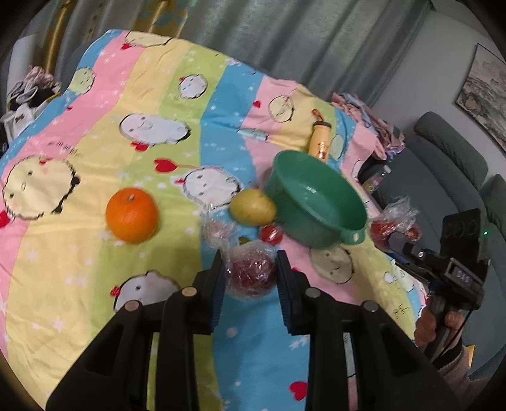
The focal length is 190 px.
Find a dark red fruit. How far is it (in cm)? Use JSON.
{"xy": [251, 273], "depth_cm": 11.0}
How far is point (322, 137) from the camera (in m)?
0.58
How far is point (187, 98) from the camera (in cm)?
44.8
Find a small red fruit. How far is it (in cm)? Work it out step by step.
Pixel: (271, 233)
Edges: (260, 229), (282, 238)
Apparent span = √((282 - 260)² + (238 - 229)²) = 24 px
Physical span ≈ 3.3 cm
Depth = focal length × physical span / apparent span = 190 × 3.3 / 24 = 26.1 cm
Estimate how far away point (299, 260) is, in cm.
28.2
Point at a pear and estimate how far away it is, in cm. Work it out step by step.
Pixel: (253, 207)
Edges: (228, 207), (275, 207)
Apparent span = 275 - 228 = 47 px
Physical span ≈ 6.6 cm
Depth = focal length × physical span / apparent span = 190 × 6.6 / 47 = 26.7 cm
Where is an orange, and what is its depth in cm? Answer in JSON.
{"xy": [132, 215], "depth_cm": 16.9}
